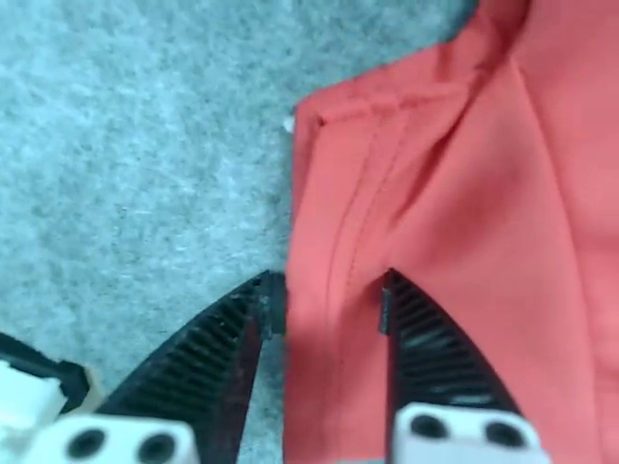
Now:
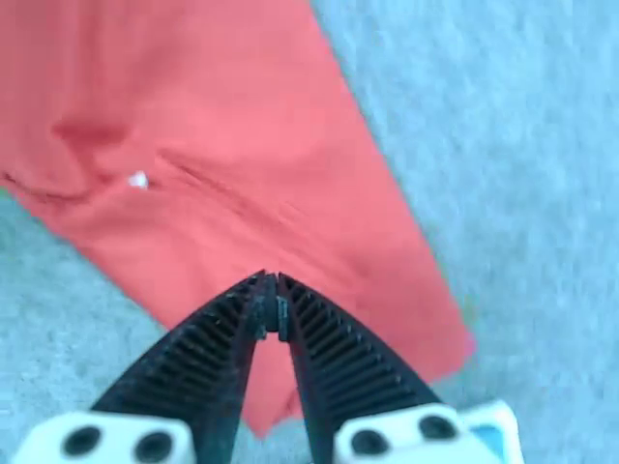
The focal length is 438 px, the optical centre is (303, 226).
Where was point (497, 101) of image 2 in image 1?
out of view
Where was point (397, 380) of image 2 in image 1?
on the gripper
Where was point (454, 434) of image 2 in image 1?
on the gripper
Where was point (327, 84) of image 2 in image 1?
out of view
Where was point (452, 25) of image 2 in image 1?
out of view
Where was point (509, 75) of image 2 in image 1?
out of view
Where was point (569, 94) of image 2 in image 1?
out of view
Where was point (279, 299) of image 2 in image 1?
moved
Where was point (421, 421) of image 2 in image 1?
on the gripper
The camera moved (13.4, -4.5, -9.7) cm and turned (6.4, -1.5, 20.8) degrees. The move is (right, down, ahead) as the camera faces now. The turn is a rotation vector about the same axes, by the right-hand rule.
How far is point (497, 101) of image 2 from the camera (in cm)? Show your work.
Same point in image 1: out of view, so can't triangulate
Depth ~ 19.8 cm
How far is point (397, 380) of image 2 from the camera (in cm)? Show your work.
Same point in image 1: it moves with the camera, so can't triangulate
Depth ~ 9.0 cm
